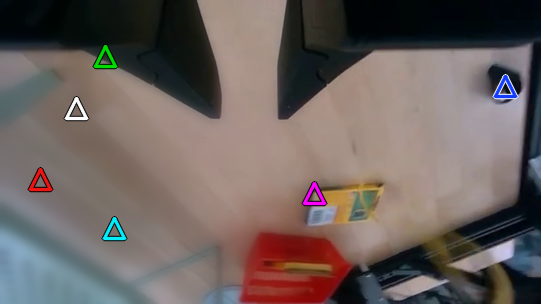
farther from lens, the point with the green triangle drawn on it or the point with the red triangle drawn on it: the point with the red triangle drawn on it
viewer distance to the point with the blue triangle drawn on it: 33.2 cm
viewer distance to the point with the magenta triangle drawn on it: 38.3 cm
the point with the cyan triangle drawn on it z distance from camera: 37.7 cm
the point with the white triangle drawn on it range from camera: 27.9 cm
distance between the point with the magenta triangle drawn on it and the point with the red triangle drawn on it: 33.8 cm
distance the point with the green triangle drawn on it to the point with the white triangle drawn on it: 27.3 cm
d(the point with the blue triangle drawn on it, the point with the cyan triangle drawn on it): 53.8 cm
